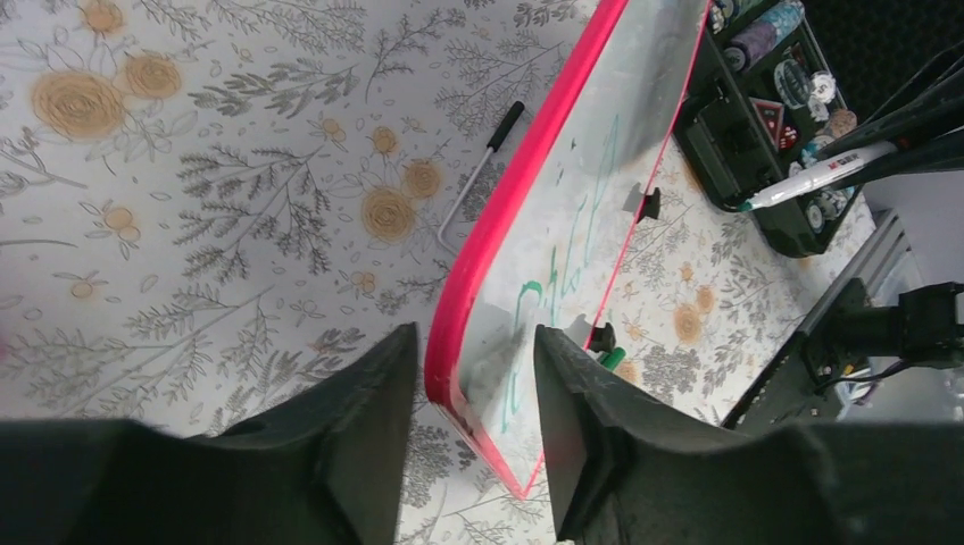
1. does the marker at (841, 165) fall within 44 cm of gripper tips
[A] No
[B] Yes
[B] Yes
